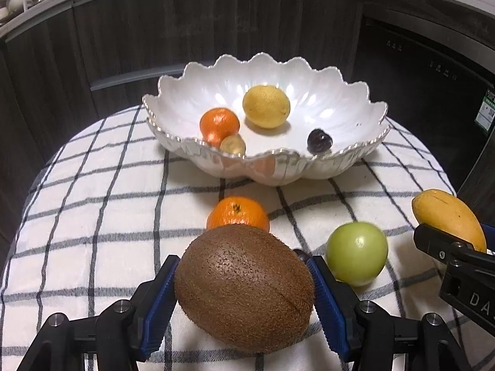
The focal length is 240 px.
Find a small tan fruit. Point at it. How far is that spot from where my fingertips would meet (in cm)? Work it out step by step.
Where the fingertips would meet: pixel (243, 260), depth: about 13.1 cm
Small tan fruit: pixel (233, 145), depth: about 24.3 cm
Forward = object depth - fingertip depth = 24.3 - 13.1 = 11.2 cm
Right of the fingertips: about -1.1 cm
Down from the fingertips: about -8.9 cm
Straight-line distance = sqrt(forward^2 + right^2 + down^2) = sqrt(11.2^2 + (-1.1)^2 + (-8.9)^2) = 14.3 cm
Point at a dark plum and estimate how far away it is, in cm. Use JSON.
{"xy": [319, 140], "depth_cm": 25.6}
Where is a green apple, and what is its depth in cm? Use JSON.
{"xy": [357, 252], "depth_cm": 14.6}
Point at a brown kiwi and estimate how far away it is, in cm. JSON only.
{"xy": [244, 287], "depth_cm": 8.5}
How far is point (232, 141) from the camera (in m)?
0.245
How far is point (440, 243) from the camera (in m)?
0.114
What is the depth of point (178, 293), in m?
0.093
